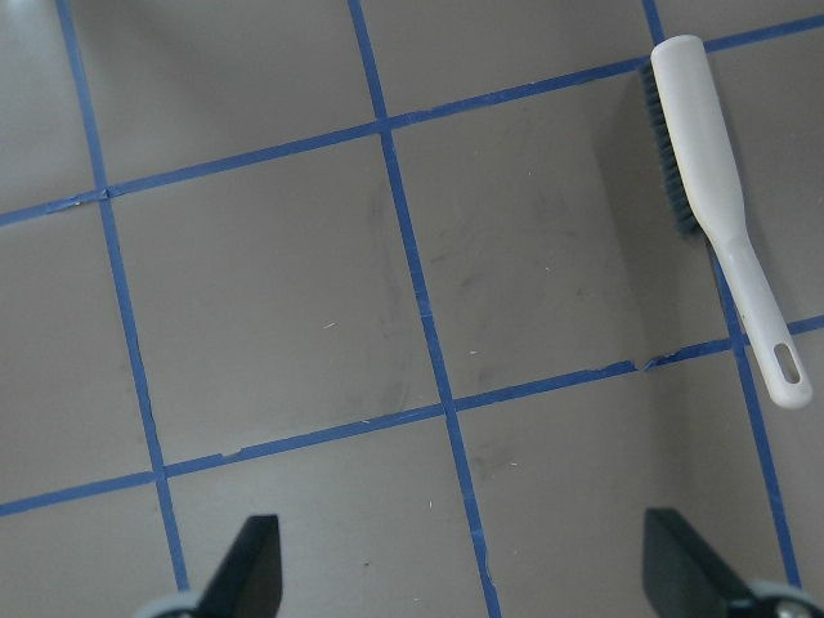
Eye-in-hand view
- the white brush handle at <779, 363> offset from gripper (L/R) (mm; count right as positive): 234
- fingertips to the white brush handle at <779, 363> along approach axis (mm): 248
